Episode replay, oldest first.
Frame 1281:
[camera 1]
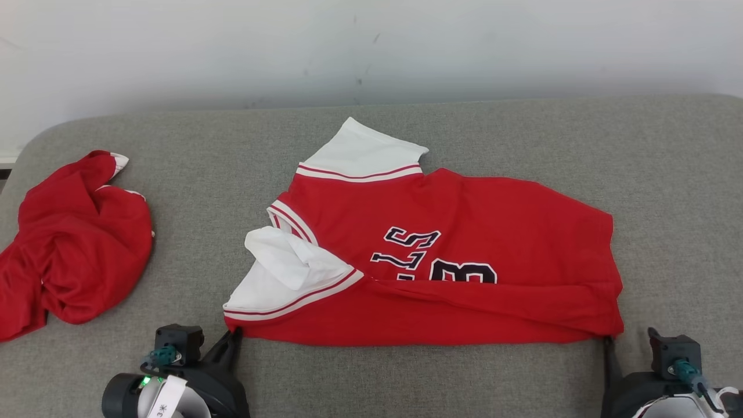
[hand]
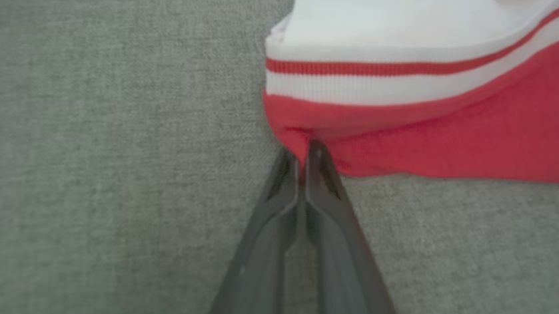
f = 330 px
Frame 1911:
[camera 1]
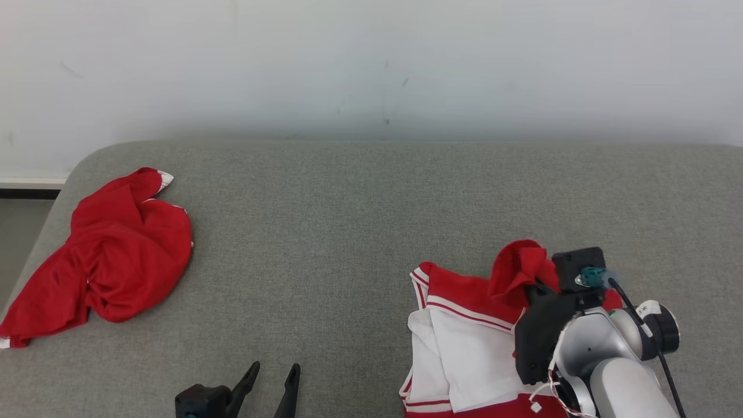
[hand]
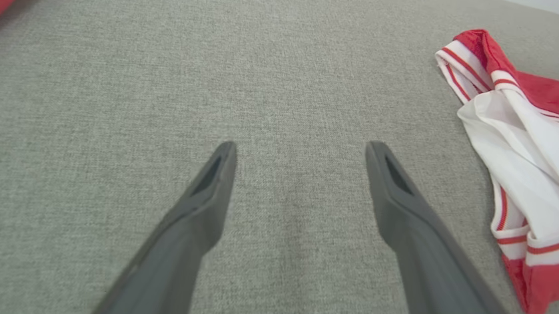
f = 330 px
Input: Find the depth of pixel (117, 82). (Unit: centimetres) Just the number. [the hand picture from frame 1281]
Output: 10.1
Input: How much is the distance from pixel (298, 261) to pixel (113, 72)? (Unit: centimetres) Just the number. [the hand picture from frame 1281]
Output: 8.0
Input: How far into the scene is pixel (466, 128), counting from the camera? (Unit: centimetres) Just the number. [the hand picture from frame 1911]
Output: 21.4
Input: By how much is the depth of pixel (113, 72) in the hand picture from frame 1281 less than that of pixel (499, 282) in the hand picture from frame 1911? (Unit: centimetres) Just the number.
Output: 6.5
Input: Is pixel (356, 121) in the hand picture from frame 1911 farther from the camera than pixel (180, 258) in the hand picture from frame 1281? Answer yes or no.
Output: Yes.
